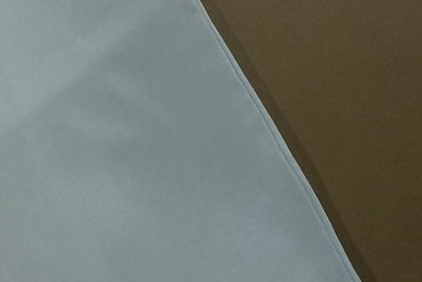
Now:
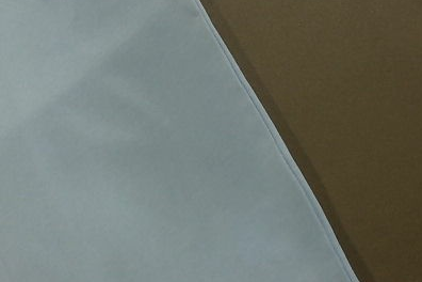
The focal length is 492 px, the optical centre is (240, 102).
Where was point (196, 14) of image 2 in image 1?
[194, 10]
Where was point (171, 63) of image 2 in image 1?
[169, 59]
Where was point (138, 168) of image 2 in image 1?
[137, 164]
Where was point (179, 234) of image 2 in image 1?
[179, 229]
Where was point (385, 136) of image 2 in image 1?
[383, 131]
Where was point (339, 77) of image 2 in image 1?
[337, 73]
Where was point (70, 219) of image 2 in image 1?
[71, 215]
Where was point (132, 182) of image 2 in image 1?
[132, 178]
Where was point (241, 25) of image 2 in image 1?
[239, 21]
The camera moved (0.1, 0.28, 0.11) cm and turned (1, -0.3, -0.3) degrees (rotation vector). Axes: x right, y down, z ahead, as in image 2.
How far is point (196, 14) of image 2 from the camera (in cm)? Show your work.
Same point in image 1: (194, 10)
Lens distortion: small
Without the rotation = (194, 10) rotated by (-1, 0.3, 0.3) degrees = (197, 19)
Parallax in y = 19 - 14 = 5 px, too small to triangulate
Depth ~ 31.3 cm
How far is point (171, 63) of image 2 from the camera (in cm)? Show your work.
Same point in image 1: (169, 59)
Lens distortion: small
Without the rotation = (169, 59) rotated by (-1, 0.3, 0.3) degrees = (172, 67)
Parallax in y = 67 - 63 = 4 px, too small to triangulate
Depth ~ 31.3 cm
